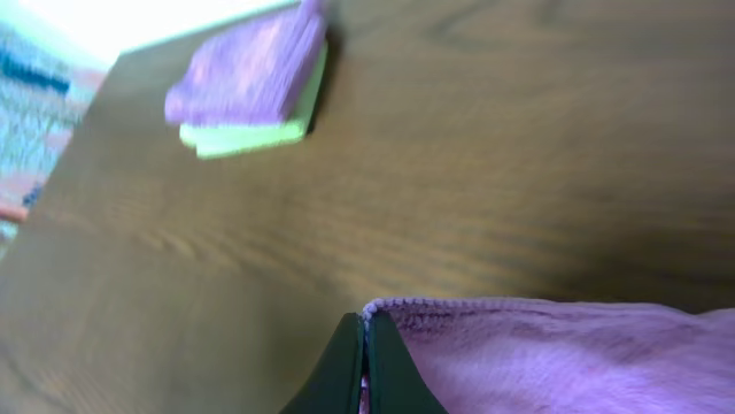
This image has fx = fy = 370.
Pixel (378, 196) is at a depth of 29 cm.
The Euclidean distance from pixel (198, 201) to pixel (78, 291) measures 22 cm.
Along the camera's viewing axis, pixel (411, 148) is 29 cm out.
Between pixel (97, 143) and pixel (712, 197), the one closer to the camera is pixel (712, 197).
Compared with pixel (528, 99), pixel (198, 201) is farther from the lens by 15 cm.
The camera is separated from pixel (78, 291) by 46 cm.
